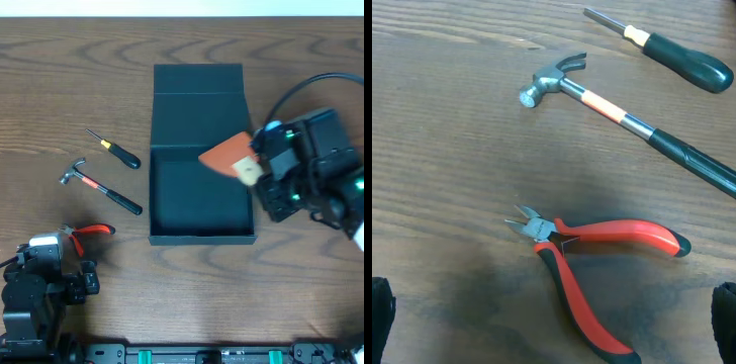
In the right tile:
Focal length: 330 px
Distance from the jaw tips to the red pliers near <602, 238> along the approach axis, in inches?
3.5 in
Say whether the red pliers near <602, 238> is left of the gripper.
no
